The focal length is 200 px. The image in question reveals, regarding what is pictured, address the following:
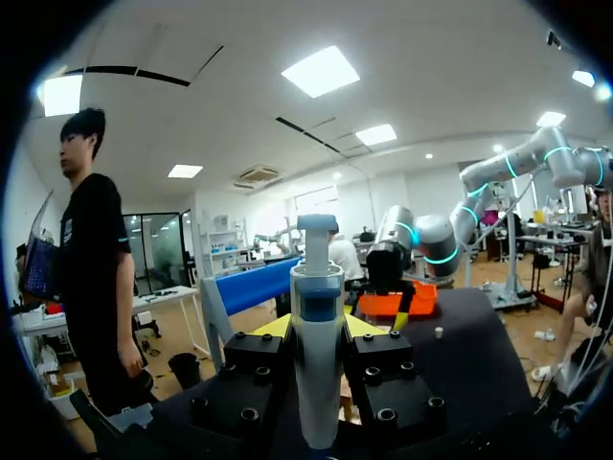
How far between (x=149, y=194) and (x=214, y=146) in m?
2.70

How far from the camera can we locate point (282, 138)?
2.87m

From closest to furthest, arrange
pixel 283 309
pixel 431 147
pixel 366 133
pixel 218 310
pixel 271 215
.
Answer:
1. pixel 218 310
2. pixel 283 309
3. pixel 366 133
4. pixel 431 147
5. pixel 271 215

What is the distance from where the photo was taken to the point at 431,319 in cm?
55.7

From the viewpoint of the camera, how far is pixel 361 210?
17.711 ft

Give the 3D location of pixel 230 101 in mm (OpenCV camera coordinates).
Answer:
(-946, -1530, 1712)

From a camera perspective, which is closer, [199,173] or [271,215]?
[199,173]

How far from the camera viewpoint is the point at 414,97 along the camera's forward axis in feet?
6.22

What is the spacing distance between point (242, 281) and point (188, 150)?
10.508 ft

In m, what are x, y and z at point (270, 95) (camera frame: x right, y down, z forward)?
(-0.499, -1.583, 1.778)

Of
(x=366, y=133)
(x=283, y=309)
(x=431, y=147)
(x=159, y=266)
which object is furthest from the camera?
(x=159, y=266)

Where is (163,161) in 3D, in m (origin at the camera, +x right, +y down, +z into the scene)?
(-2.558, -1.313, 2.505)

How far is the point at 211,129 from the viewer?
7.094 ft

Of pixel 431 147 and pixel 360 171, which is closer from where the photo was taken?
pixel 431 147

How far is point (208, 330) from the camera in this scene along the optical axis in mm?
315

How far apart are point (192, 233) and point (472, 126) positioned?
651.8 cm

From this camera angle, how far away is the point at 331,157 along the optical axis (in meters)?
4.01

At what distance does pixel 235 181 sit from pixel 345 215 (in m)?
3.06

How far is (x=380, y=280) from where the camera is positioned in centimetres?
42.5

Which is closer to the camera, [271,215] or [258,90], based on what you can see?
[258,90]

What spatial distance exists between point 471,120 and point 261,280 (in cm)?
385.4

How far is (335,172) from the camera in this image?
4613 mm

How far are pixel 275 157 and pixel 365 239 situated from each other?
222.4 centimetres
